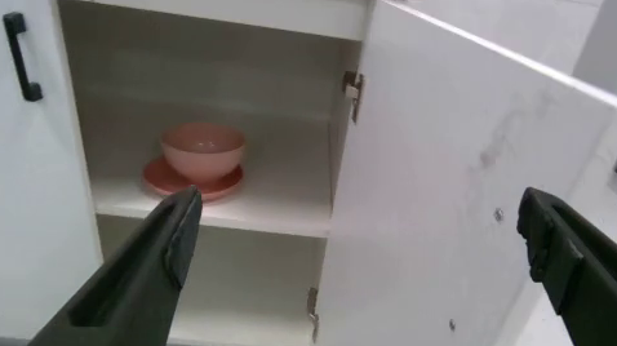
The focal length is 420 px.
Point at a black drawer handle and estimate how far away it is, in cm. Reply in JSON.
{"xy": [13, 18], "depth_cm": 46.8}
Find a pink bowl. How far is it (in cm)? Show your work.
Pixel: (216, 154)
Edges: (164, 152), (243, 152)
Size in the image = 243 - 164 = 79 px
Actual size ~ 12.4 cm
Distance = focal length * actual size / size in the image = 420 * 12.4 / 79 = 65.9 cm
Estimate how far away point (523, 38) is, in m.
1.067
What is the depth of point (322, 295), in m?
0.715
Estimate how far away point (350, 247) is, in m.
0.557
